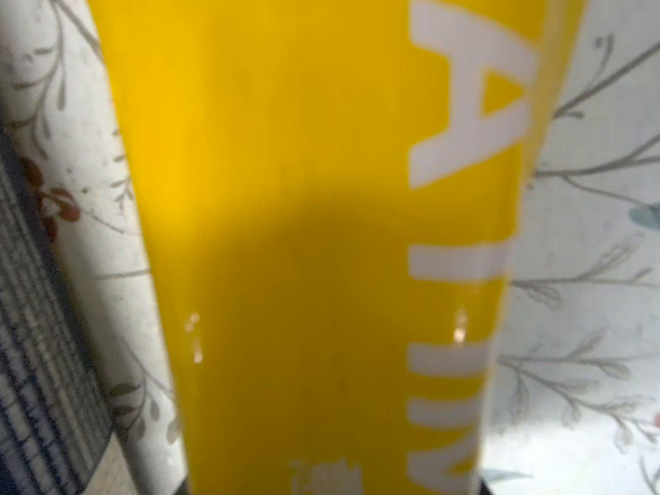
measured distance pixel x=556, y=426 to pixel x=120, y=389 (cm) ... 11.2
pixel x=120, y=389 or pixel x=625, y=164 in front ... pixel x=625, y=164
pixel x=24, y=379 depth from viewpoint (cm) ... 7.7
depth reading for pixel x=622, y=293 (cm) ... 9.1
pixel x=556, y=426 depth from viewpoint (cm) ... 10.5
foreground pick, pixel x=620, y=409 vs pixel x=643, y=155 ... pixel x=643, y=155
